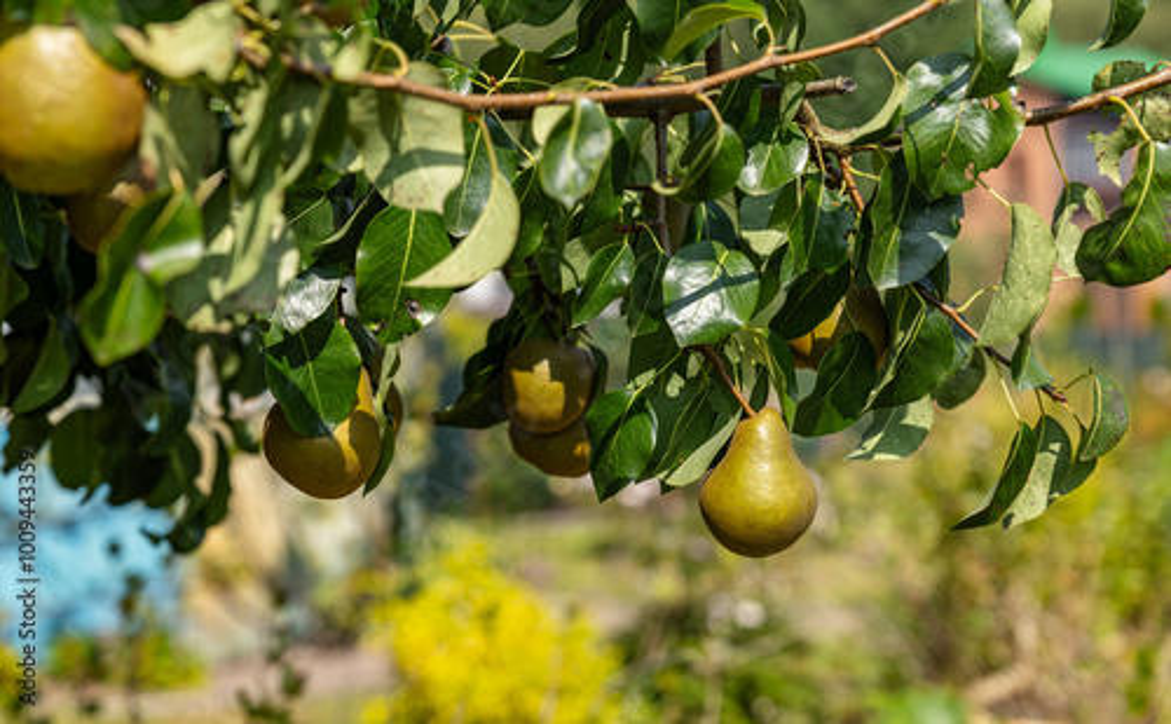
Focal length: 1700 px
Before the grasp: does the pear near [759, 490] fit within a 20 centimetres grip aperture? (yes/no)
yes
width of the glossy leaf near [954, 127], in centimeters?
6.6 centimetres
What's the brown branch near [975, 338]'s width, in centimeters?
0.4 centimetres
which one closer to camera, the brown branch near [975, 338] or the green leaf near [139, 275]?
the green leaf
